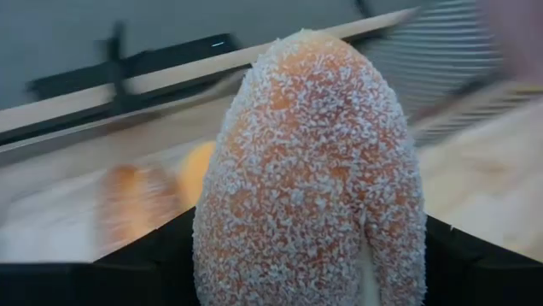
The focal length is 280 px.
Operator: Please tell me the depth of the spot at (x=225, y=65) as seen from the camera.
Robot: Depth: 11.7 in.
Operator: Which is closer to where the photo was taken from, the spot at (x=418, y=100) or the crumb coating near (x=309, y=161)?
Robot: The closer one is the crumb coating near (x=309, y=161).
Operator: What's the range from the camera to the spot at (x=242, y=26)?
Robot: Looks like 12.9 in.
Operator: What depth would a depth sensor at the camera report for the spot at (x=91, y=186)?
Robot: Roughly 9.7 in.
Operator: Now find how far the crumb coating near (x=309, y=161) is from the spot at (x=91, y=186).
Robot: Roughly 9.9 in.
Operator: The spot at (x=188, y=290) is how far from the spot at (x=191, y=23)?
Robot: ~12.1 in
